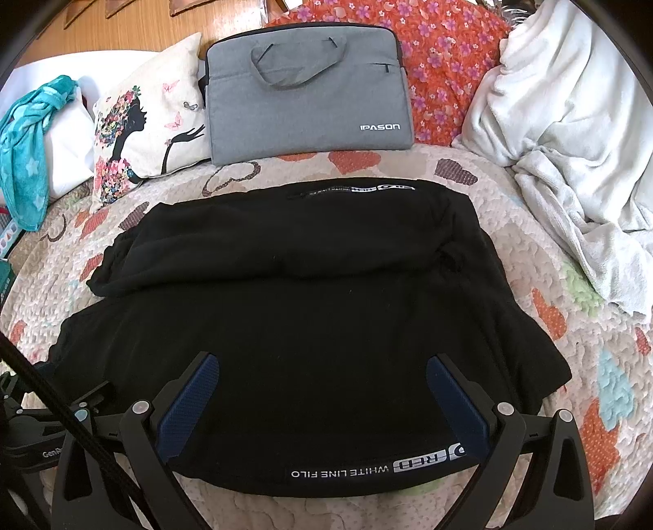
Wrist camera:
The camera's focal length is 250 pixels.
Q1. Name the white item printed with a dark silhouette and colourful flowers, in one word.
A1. Cushion

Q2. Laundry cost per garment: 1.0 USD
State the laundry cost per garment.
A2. The laundry cost per garment is 1.0 USD.

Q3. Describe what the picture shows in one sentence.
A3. A black garment with white lettering lies on a heart-patterned quilt in front of gripper jaws, with a grey laptop bag, patterned cushions and a white cloth around it.

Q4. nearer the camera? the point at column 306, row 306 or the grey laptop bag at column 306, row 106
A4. The point at column 306, row 306

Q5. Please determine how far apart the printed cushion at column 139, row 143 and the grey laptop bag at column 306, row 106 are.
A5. Around 343 mm

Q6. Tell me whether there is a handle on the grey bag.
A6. Yes, there is.

